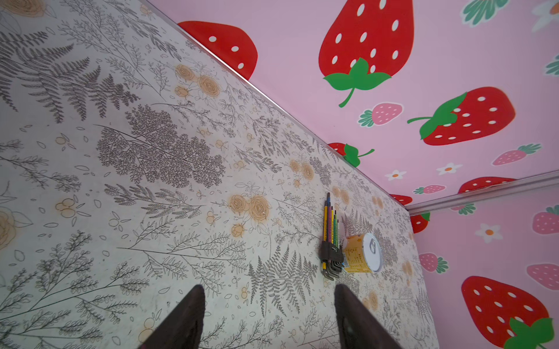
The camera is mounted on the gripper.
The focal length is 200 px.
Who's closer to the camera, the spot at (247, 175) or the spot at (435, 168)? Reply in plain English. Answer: The nearer one is the spot at (247, 175).
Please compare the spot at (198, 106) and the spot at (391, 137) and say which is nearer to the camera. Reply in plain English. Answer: The nearer one is the spot at (198, 106).
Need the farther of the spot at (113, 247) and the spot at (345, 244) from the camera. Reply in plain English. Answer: The farther one is the spot at (345, 244).
